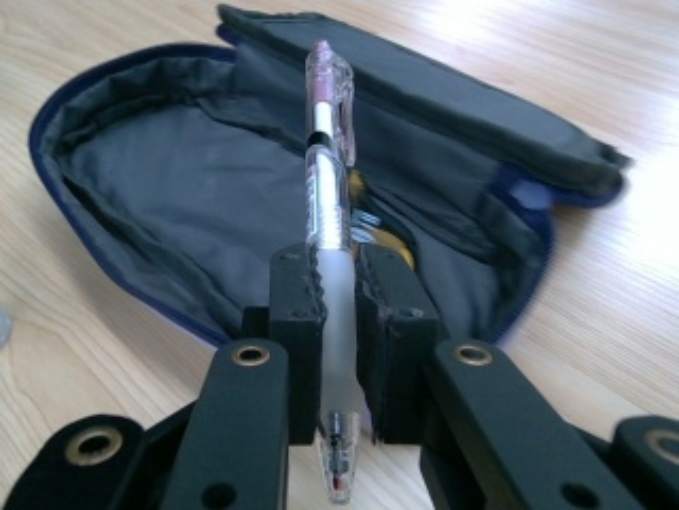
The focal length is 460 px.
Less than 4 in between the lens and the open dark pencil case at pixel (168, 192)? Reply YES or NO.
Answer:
NO.
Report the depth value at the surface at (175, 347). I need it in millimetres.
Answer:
174 mm.
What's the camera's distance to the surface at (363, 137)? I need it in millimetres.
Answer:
213 mm.
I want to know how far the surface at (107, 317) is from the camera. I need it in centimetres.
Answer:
17.9 cm.
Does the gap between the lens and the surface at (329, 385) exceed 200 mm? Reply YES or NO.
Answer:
NO.
